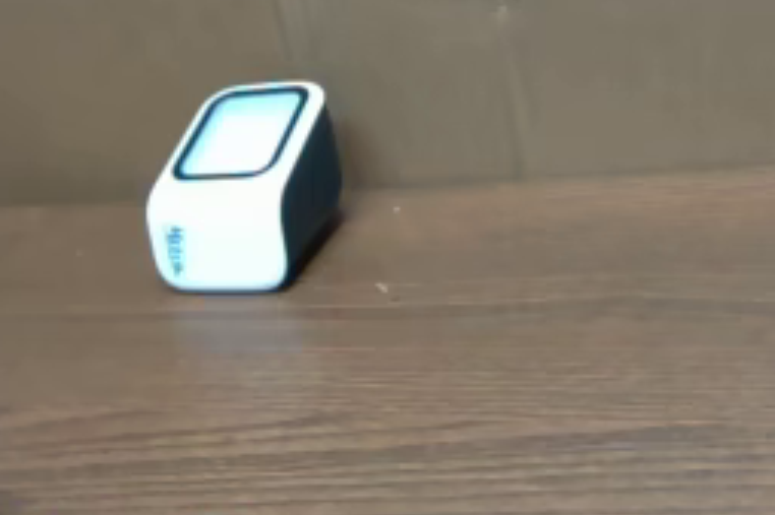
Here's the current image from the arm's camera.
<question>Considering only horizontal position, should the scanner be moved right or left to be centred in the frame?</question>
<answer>right</answer>
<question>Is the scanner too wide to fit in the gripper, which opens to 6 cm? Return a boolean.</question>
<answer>true</answer>
